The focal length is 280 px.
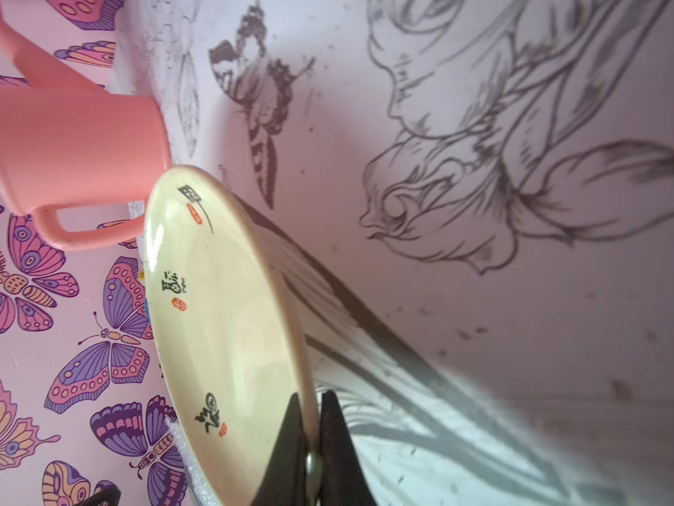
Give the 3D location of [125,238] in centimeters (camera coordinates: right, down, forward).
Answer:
(-20.2, -1.3, 25.2)

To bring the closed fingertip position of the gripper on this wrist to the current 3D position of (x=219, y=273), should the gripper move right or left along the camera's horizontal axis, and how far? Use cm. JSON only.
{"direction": "left", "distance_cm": 5.4}

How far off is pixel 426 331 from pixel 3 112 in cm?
30.8

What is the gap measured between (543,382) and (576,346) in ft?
0.040

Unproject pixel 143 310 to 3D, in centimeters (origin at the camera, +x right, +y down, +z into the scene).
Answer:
(-43.9, 12.0, 60.4)

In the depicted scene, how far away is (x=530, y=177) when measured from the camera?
0.067 meters

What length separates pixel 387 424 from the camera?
0.117m

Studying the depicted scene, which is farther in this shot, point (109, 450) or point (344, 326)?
point (109, 450)

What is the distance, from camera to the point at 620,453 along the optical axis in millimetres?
67

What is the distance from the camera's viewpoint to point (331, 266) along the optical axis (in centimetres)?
12.1

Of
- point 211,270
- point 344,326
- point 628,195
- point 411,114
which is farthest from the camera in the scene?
point 211,270

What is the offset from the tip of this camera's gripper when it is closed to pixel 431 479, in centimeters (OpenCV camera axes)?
(4.1, 2.6, 1.0)

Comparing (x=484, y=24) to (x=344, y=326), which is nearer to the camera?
(x=484, y=24)

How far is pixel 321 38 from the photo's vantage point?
0.099 meters

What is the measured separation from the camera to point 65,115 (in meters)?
0.206

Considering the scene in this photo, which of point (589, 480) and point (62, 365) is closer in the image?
point (589, 480)

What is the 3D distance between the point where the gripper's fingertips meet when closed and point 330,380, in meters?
0.045

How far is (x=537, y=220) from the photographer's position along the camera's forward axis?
67 mm

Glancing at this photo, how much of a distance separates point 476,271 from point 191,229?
13.0 cm

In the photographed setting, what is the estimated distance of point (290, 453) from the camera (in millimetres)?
69

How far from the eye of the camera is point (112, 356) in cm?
56.9

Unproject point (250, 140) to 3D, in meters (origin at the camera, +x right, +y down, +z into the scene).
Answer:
(-0.047, -0.056, 0.147)

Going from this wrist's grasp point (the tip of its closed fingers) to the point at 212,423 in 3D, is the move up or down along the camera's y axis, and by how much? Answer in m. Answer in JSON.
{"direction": "down", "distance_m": 0.040}

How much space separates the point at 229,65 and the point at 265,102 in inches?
1.58

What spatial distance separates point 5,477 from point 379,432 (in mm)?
775

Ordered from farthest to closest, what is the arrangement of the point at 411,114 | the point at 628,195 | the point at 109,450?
the point at 109,450, the point at 411,114, the point at 628,195

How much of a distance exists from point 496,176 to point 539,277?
0.078ft
